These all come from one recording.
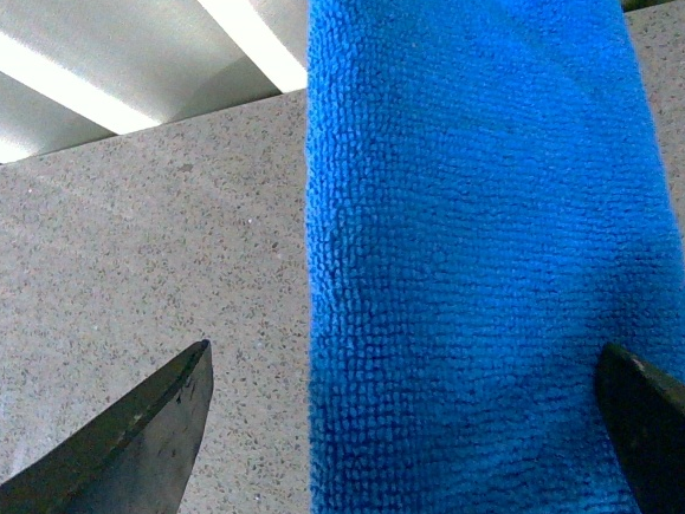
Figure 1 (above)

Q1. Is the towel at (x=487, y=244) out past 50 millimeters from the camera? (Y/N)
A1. Y.

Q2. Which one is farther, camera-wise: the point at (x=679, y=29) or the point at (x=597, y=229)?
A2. The point at (x=679, y=29).

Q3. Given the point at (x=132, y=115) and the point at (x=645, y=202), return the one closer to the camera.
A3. The point at (x=645, y=202).

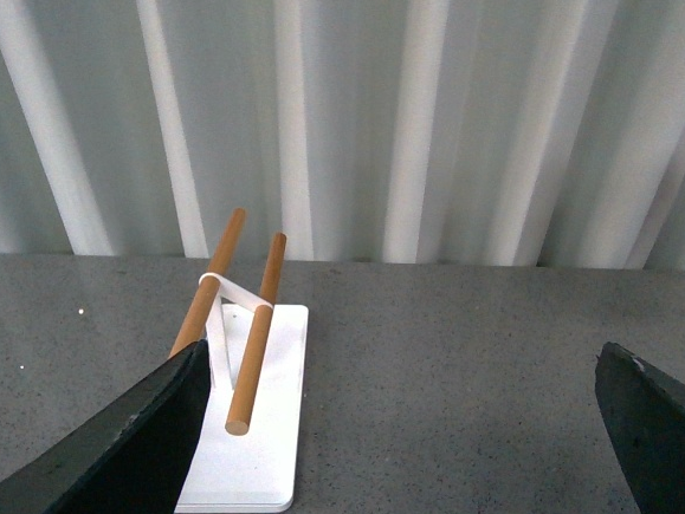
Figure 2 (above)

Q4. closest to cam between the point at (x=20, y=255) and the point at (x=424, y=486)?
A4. The point at (x=424, y=486).

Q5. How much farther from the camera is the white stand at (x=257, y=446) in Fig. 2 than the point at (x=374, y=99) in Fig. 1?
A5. 303 millimeters.

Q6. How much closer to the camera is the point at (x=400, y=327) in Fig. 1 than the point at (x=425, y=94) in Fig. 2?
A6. 461 millimeters.

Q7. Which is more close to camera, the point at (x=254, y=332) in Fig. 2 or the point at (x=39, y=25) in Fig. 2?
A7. The point at (x=254, y=332) in Fig. 2.

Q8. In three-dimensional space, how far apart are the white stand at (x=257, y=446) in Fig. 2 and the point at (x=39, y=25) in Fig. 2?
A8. 488 millimeters.

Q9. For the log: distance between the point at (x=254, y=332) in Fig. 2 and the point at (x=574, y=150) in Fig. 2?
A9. 469 millimeters.

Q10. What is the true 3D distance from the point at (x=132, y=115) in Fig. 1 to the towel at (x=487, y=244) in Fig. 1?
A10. 334 millimeters.

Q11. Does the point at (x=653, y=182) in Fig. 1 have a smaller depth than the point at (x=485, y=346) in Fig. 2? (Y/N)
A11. Y.

